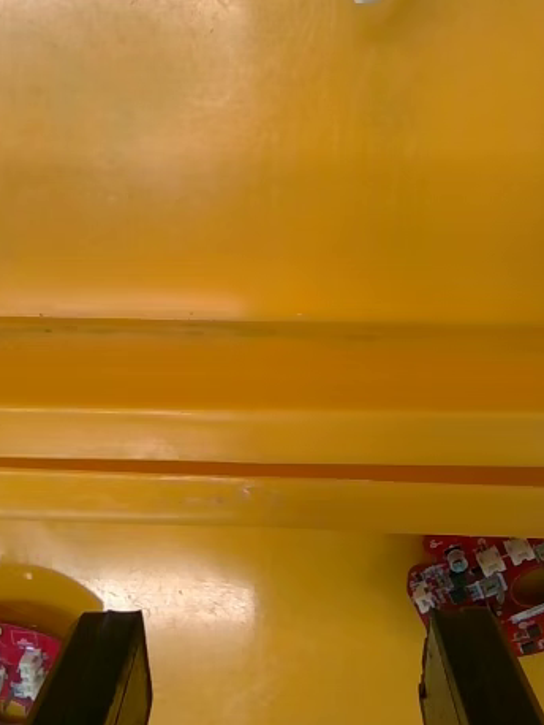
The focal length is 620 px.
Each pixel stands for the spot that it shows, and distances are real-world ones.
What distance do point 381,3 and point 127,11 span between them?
77 mm

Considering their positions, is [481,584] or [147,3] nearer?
[147,3]

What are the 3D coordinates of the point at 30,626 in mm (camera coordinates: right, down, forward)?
(-99, 108, 260)

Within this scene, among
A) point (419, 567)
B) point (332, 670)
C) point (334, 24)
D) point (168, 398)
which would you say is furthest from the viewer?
point (332, 670)

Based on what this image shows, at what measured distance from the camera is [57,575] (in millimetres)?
251

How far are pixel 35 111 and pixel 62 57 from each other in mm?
19

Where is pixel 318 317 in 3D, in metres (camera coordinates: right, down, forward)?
(0.016, -0.016, 0.213)

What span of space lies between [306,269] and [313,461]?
7.4 centimetres

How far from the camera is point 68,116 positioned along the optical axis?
195 mm

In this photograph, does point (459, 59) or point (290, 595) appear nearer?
point (459, 59)

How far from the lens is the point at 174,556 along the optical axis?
247mm

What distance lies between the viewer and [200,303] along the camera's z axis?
214 millimetres

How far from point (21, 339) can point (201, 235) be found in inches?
2.69

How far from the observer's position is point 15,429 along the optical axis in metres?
0.160

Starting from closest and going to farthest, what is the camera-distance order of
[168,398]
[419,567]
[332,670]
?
1. [168,398]
2. [419,567]
3. [332,670]

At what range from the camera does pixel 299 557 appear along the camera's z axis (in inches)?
9.63

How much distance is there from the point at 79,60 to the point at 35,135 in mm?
27

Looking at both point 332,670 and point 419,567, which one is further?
point 332,670

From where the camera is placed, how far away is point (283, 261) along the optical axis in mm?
208

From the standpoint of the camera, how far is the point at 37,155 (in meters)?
0.200

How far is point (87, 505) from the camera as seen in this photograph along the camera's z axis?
167 millimetres

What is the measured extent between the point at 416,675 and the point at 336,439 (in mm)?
158

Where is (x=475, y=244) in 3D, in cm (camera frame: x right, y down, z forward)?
(6.8, -3.9, 20.4)
